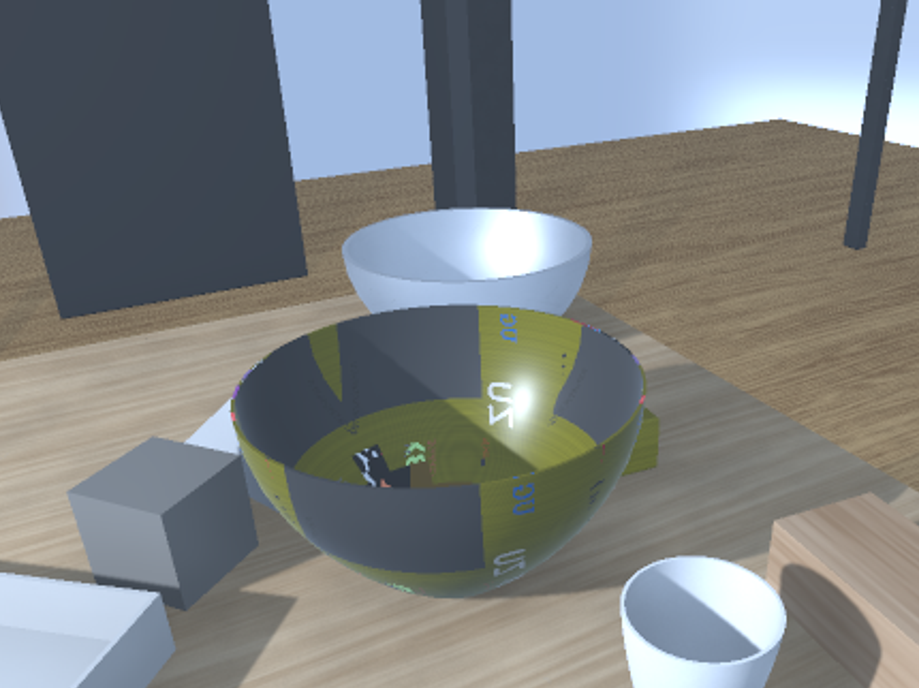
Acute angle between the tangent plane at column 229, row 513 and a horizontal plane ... 90 deg
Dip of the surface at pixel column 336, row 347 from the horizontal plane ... 82 deg
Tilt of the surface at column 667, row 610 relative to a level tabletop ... 80 deg
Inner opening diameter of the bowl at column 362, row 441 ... 14 cm
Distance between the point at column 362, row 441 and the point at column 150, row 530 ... 9 cm
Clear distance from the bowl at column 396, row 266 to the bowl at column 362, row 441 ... 7 cm
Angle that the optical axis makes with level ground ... 24 deg
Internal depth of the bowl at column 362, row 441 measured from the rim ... 7 cm
